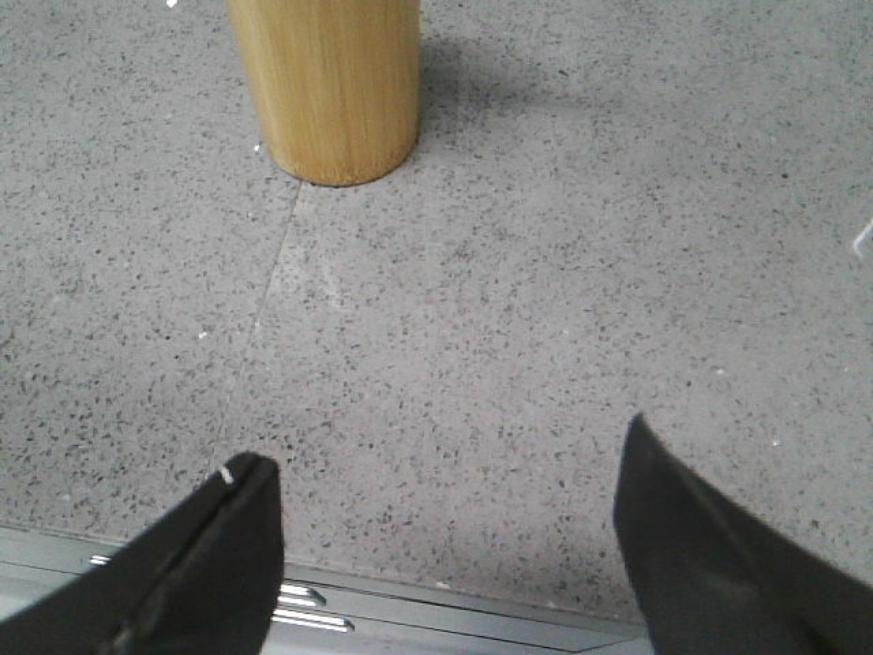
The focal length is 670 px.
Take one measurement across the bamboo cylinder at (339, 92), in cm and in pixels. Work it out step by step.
Actual span ≈ 7.6 cm
Opposite edges: (251, 92), (418, 92)
Span in the image = 418 − 251 = 167 px
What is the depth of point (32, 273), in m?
0.306
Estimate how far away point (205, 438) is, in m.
0.268
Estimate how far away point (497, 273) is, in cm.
30.8
